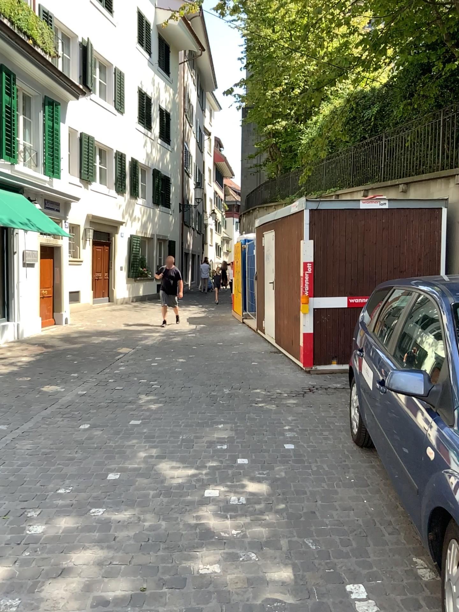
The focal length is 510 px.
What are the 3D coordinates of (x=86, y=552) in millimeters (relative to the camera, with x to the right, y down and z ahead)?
(-790, 1357, 2799)

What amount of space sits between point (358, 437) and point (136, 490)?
192 cm

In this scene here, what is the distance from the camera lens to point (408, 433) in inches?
97.8

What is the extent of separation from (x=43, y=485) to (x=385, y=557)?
7.81 ft

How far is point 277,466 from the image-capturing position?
3982 mm

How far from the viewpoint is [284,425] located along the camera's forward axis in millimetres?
4895

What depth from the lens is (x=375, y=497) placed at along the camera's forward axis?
11.3 feet

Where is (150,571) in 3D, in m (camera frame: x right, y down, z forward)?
(-0.41, 1.36, 2.61)

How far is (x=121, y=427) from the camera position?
16.0 feet

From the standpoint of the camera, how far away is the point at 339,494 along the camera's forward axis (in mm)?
3479

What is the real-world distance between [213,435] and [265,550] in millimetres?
1889

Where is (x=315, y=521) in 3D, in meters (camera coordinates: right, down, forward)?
(0.52, 1.32, 3.12)

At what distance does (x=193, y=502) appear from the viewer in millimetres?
3400

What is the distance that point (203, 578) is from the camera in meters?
2.54

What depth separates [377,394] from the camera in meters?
3.14
